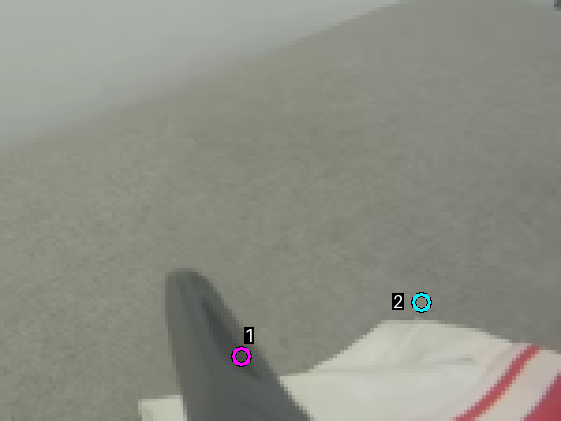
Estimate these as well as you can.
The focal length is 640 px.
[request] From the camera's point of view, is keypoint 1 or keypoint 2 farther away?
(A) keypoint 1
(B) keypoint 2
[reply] B
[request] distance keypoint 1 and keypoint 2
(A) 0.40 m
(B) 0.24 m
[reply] B
